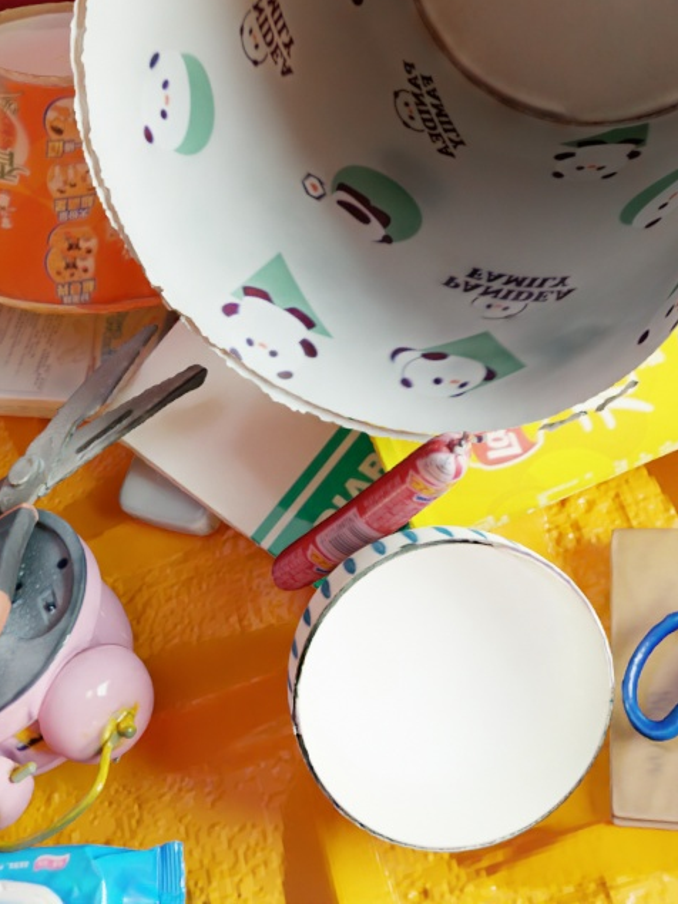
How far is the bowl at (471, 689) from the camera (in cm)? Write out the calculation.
Opposite edges: (288, 689), (613, 689)
Actual size ≈ 12.2 cm
Size in pixels = 613 − 288 = 325 px
Focal length ≈ 1310 px
Distance from the camera = focal length × actual size ÷ size in pixels = 1310 × 12.2 ÷ 325 = 49.2 cm
